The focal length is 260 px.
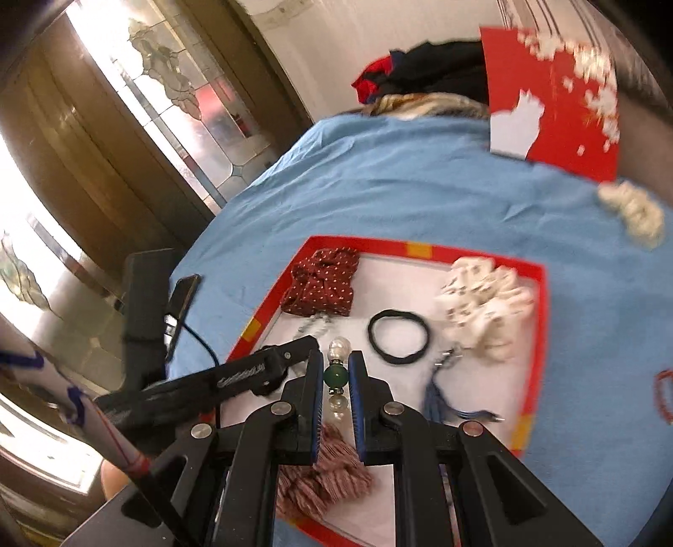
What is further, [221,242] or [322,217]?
[221,242]

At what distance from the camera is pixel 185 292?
1.295 feet

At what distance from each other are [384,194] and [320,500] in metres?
0.370

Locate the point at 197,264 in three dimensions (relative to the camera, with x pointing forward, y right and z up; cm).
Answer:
(45.5, -26.4, 5.1)

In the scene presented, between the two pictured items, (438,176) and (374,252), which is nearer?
(374,252)

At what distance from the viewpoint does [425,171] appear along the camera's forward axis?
35.2 centimetres

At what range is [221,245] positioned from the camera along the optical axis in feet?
1.474

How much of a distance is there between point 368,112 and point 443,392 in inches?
23.82

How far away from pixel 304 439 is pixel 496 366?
0.561ft

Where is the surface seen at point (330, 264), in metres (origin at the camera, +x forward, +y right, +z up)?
(0.263, -0.002, 0.027)

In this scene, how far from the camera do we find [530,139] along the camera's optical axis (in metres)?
0.261

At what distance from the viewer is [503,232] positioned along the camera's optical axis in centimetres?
23.6

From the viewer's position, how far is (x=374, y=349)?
216mm

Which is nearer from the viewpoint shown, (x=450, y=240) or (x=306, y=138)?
(x=450, y=240)

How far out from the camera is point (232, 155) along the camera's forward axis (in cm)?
82.3

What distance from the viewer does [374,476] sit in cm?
15.5

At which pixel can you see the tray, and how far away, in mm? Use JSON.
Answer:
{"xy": [543, 303], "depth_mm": 156}

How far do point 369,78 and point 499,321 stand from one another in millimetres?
819
